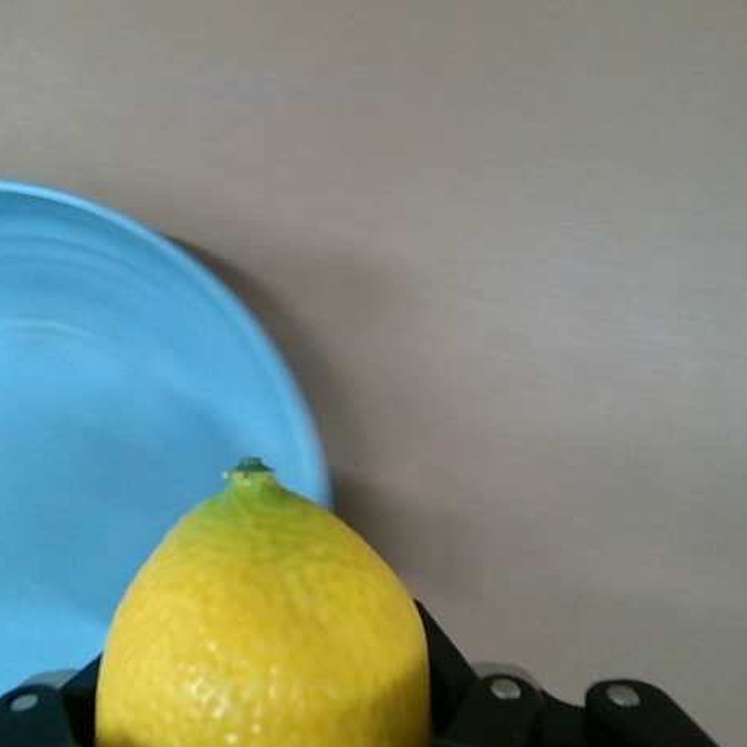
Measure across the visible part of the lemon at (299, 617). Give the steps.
True size ~ 5.7 cm
Opposite edges: (113, 617), (419, 617)
Size in the image = 419 - 113 = 306 px
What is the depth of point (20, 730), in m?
0.10
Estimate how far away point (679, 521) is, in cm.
20.4
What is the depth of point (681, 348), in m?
0.20
